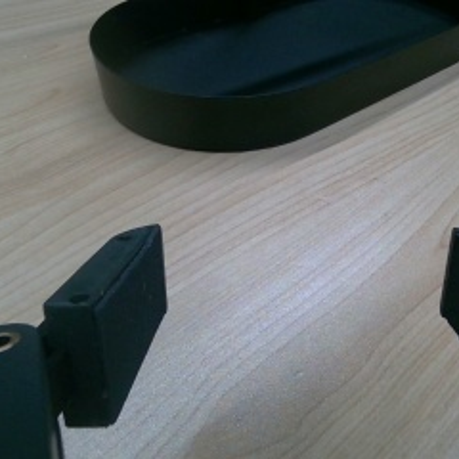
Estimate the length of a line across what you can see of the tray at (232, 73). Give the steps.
Real size ≈ 19.9 cm
Edges: (100, 75), (427, 75)
Apparent size = 427 − 100 = 327 px
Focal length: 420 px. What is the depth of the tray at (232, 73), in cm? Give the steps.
Distance from the camera = focal length × real size ÷ apparent size = 420 × 19.9 ÷ 327 = 25.6 cm
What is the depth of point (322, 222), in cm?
18.2
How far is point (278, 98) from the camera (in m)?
0.20
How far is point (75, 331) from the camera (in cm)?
6.6
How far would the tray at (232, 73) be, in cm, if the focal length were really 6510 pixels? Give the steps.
Distance from the camera = focal length × real size ÷ apparent size = 6510 × 19.9 ÷ 327 = 396.2 cm
